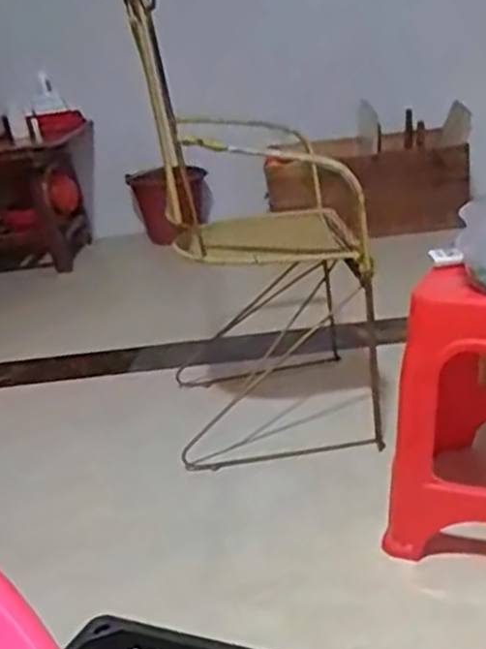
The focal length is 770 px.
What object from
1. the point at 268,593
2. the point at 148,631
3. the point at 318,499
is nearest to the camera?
the point at 148,631

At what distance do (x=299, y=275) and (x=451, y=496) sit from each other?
28.54 inches

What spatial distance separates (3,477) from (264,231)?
2.385 ft

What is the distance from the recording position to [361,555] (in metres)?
1.307

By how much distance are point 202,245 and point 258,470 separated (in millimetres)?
470

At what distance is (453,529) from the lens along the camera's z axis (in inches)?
48.58

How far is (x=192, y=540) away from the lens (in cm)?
141.9

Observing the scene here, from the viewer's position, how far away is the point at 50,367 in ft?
7.337

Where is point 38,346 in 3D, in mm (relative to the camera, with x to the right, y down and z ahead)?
(-573, 71, 2285)

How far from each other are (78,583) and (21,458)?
0.444 meters

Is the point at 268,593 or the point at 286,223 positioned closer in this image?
the point at 268,593

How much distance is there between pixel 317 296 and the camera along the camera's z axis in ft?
6.205

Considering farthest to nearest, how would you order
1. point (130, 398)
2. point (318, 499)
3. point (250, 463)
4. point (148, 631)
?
1. point (130, 398)
2. point (250, 463)
3. point (318, 499)
4. point (148, 631)

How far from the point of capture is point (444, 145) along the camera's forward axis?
2.677 m

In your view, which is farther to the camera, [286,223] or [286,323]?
[286,323]

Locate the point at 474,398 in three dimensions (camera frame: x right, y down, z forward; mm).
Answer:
(474, 149, 1545)

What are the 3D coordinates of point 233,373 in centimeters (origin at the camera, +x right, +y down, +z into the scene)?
(-2.2, 12.6, 196.7)

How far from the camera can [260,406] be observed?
176.6 centimetres

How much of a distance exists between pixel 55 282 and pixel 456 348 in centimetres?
194.2

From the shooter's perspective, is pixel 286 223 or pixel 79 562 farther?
pixel 286 223

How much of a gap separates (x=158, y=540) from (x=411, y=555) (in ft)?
1.554

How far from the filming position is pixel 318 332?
6.618 feet

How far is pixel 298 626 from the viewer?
1188mm
